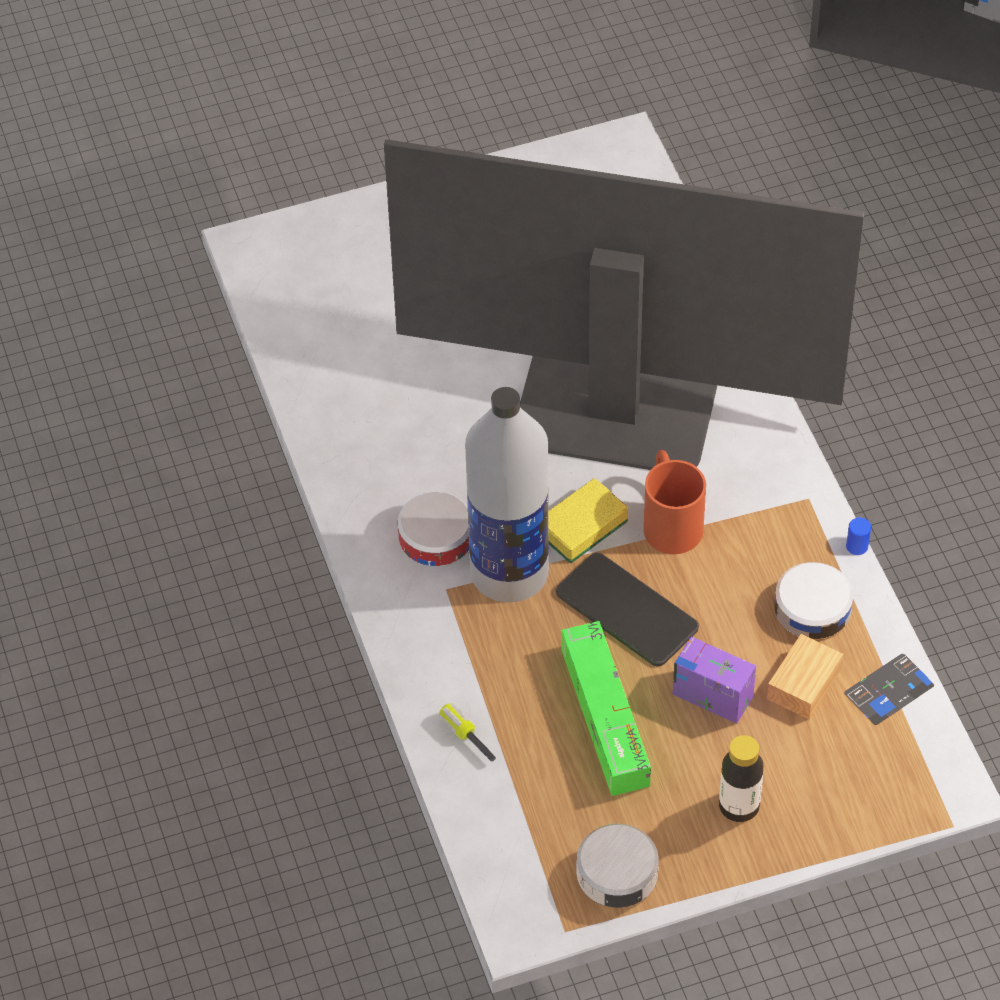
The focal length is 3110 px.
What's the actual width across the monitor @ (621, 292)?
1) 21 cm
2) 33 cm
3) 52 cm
3
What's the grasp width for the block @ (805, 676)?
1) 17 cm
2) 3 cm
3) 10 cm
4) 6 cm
4
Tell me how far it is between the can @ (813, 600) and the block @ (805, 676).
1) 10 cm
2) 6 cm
1
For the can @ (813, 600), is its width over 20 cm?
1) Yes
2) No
2
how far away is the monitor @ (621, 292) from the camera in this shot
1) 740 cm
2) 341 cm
2
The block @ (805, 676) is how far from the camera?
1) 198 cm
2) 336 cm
2
